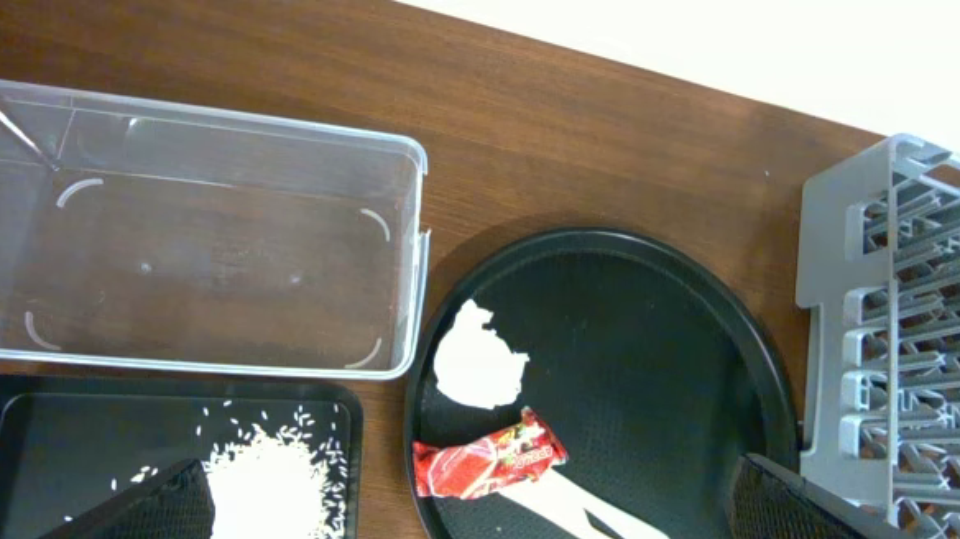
The fingertips would come level with the shallow black tray near (51, 436) after a forward move of 23.1 centimetres.
The separation between the fingertips and the round black tray near (655, 383) measures 44.2 centimetres.
Compared with the fingertips, the shallow black tray near (51, 436) sits off to the side by 31.4 centimetres to the left.
